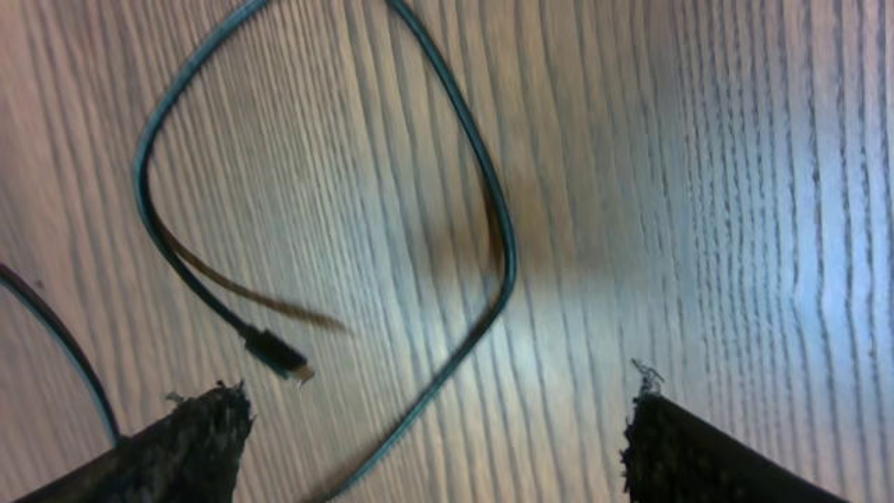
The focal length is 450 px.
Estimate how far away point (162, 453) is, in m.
0.067
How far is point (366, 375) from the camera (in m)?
0.195
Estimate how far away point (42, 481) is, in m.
0.236
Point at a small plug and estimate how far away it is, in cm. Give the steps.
Location: (284, 361)
Edges: (245, 331), (309, 378)
Apparent size = sqrt((309 - 245)^2 + (378 - 331)^2) = 79 px
Actual size ≈ 3.5 cm
Distance from the camera = focal length * actual size / apparent size = 450 * 3.5 / 79 = 19.9 cm
